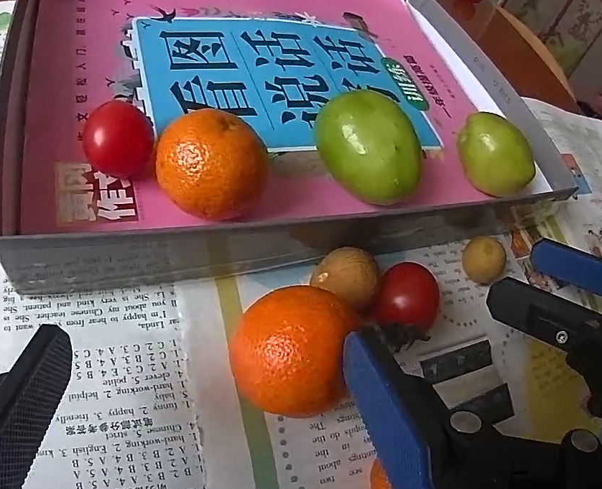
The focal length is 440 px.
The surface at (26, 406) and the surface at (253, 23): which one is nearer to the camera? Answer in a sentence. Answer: It looks like the surface at (26, 406) is nearer.
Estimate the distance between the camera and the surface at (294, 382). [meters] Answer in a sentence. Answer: The camera is 0.130 m from the surface at (294, 382).
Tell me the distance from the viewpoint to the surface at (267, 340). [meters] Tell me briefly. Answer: Roughly 0.135 m.
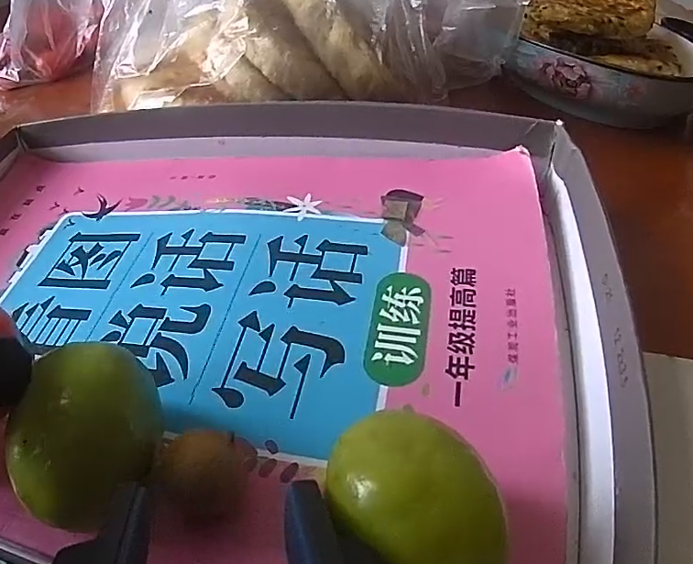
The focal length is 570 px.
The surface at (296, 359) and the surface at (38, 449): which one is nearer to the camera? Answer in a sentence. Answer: It looks like the surface at (38, 449) is nearer.
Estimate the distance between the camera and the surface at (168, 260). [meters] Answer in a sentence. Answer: The camera is 0.222 m from the surface at (168, 260).
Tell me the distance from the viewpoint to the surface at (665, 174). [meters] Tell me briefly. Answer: Roughly 0.297 m.
